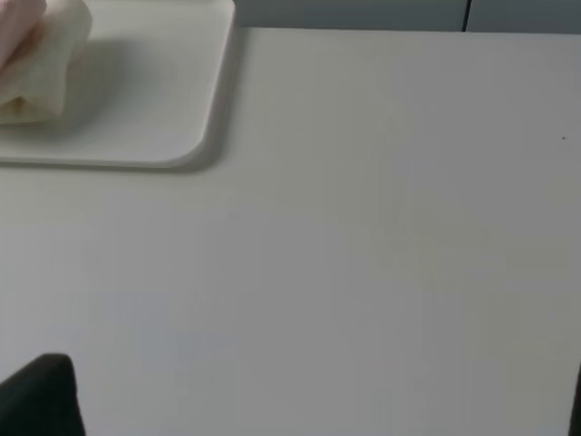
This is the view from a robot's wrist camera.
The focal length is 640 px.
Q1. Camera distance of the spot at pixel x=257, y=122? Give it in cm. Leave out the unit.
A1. 55.6

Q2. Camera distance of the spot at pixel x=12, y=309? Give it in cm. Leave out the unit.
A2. 43.5

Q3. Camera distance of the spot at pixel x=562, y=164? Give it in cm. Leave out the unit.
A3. 51.6

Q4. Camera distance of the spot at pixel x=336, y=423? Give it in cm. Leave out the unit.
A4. 37.7

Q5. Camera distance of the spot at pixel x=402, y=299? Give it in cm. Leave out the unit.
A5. 43.4

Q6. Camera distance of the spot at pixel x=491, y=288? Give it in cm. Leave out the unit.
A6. 43.9

